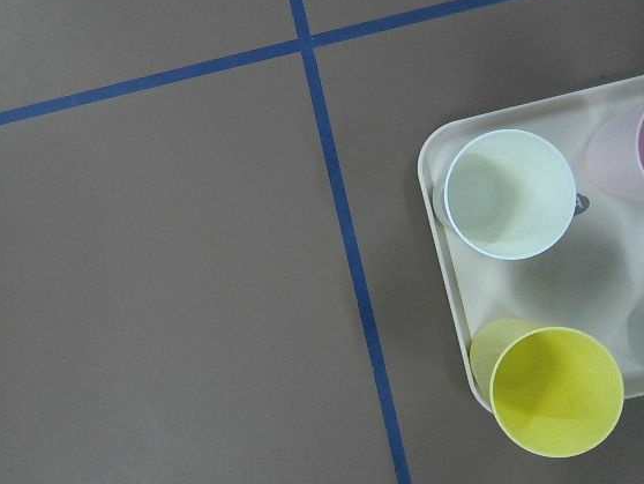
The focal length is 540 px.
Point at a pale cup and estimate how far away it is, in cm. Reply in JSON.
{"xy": [510, 193], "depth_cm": 39.6}
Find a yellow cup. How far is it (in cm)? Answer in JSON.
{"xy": [556, 389], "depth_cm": 36.2}
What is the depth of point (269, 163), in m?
0.412
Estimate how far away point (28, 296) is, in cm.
42.5
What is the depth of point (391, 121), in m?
0.406
